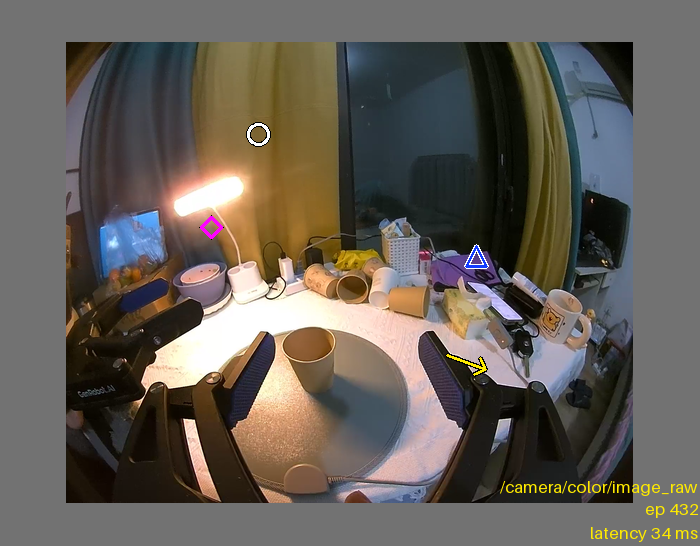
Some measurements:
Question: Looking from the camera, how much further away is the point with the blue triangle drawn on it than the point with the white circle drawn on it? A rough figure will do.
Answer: 5 inches

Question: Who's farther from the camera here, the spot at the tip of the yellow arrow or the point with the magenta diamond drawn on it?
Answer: the point with the magenta diamond drawn on it

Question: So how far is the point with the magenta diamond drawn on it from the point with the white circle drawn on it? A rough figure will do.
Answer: 11 inches

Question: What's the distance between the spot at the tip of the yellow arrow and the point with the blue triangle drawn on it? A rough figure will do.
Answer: 16 inches

